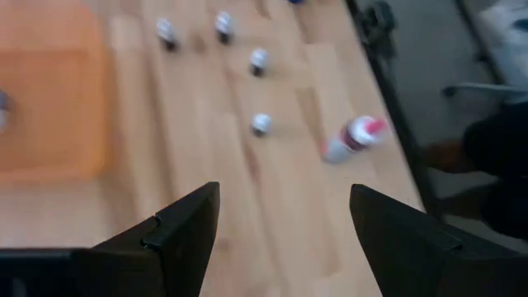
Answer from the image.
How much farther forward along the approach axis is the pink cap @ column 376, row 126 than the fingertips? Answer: 6.4 inches.
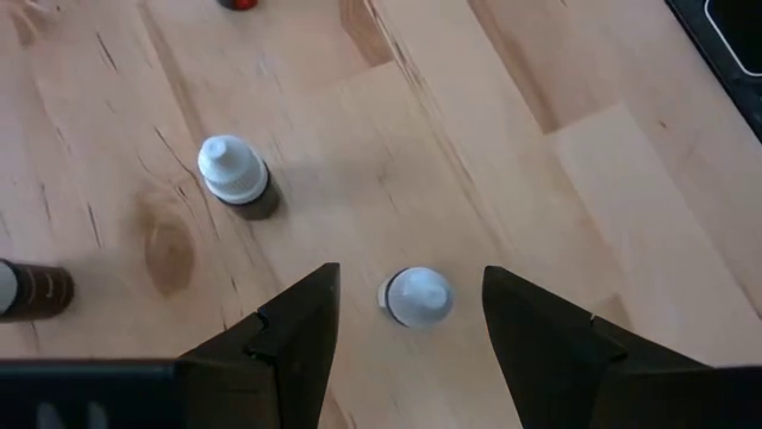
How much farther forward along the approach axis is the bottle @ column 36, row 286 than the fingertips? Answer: 0.2 inches.
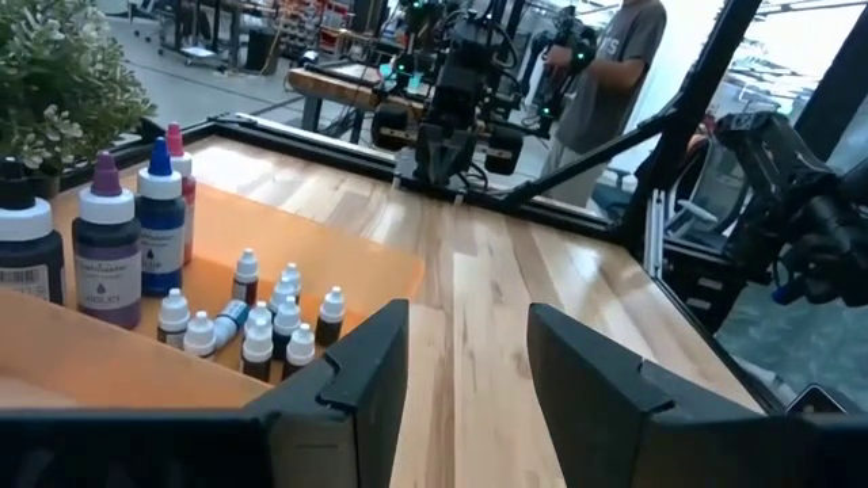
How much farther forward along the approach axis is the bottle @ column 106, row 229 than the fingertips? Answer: 6.0 inches.
